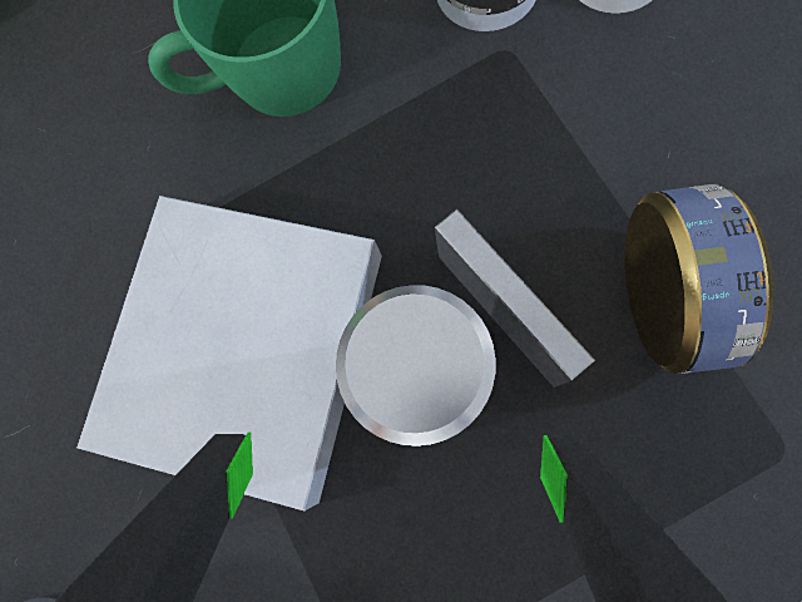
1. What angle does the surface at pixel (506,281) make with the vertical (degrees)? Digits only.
90
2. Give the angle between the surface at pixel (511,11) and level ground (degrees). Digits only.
89
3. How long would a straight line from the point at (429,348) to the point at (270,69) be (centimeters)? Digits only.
19.1
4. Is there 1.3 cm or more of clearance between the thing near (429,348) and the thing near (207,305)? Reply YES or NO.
YES
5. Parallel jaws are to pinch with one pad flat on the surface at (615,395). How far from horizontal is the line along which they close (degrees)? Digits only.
90
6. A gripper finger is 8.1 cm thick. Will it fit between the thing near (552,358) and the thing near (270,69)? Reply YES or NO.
YES
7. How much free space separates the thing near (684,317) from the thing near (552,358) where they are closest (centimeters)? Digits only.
3.4
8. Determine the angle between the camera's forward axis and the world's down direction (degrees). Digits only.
13
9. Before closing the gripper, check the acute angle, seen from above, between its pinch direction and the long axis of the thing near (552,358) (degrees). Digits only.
50
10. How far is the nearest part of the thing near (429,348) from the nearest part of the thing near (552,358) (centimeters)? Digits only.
2.2
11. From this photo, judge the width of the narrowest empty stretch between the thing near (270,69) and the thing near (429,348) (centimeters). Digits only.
14.9
